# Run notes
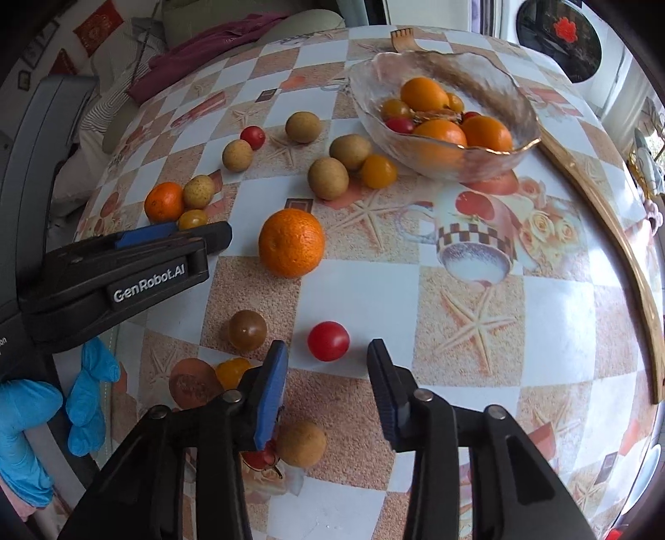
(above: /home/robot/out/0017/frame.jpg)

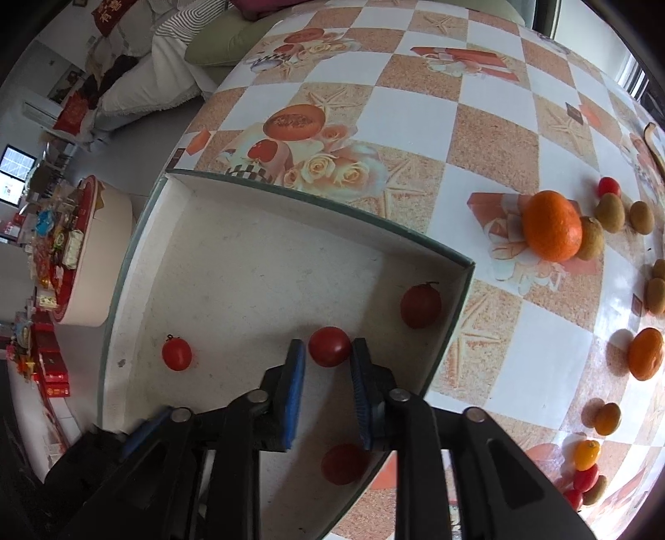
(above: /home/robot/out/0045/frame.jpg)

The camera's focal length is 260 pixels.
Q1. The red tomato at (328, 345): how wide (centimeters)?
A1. 2.0 cm.

